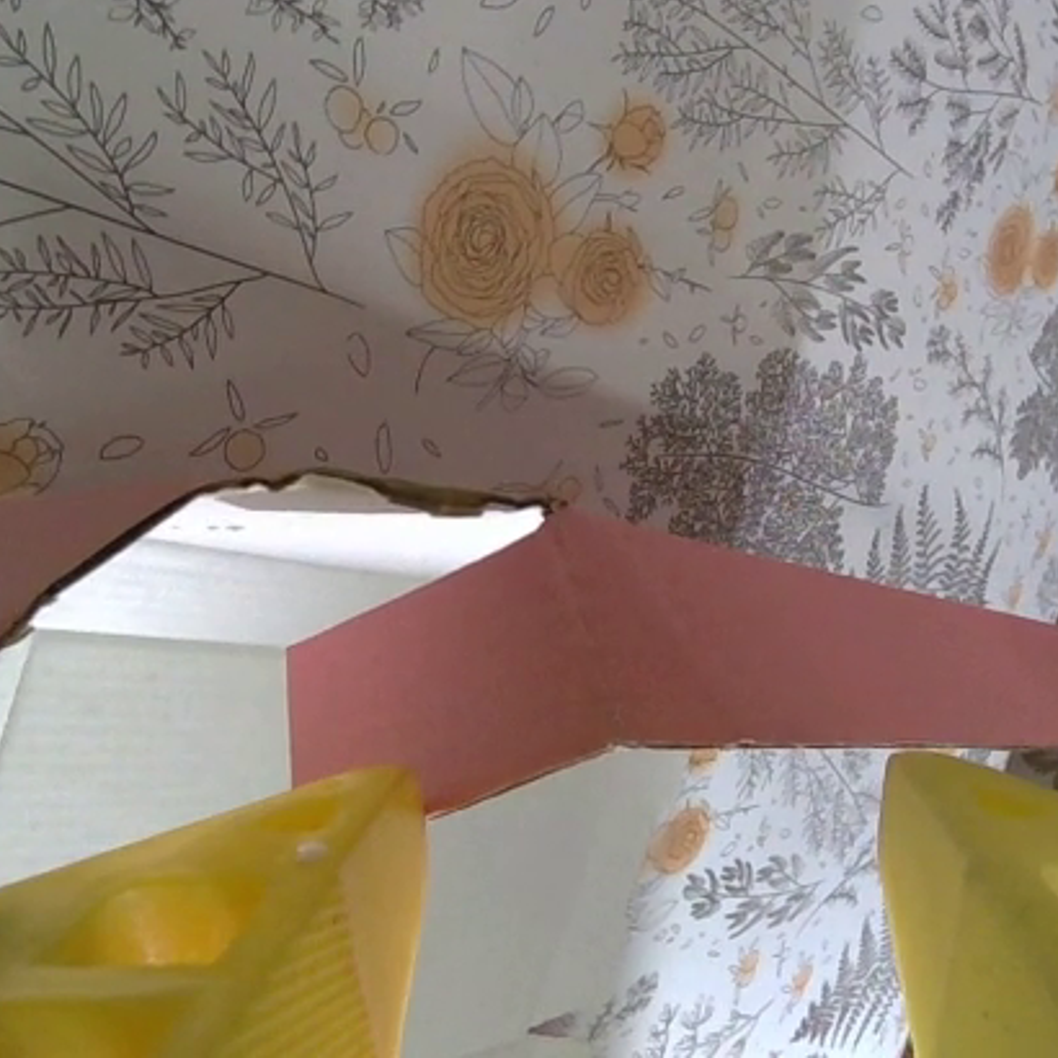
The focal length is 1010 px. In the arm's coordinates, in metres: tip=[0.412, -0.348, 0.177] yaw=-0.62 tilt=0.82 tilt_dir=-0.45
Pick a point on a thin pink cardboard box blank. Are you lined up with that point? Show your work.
Thin pink cardboard box blank: at (602, 633)
Going straight down, the gripper lands at: (505, 716)
Error right in the picture ≈ 0.014 m
Error up in the picture ≈ 0.005 m
Picture right, in the arm's axes = (cos(yaw), sin(yaw)) = (cos(-0.62), sin(-0.62)) = (0.814, -0.581)
Picture up, in the arm's axes = (-sin(yaw), cos(yaw)) = (0.581, 0.814)
Move = error right · picture right + error up · picture up = 0.014 · (0.814, -0.581) + 0.005 · (0.581, 0.814) = (0.014, -0.004) m
Goal = tip + move = (0.412, -0.348) + (0.014, -0.004) = (0.426, -0.352) m
Length of the move = √(0.014² + (-0.004)²) = 0.015 m
Lined up (within 0.02 m)? 0.015 < 0.02, so yes
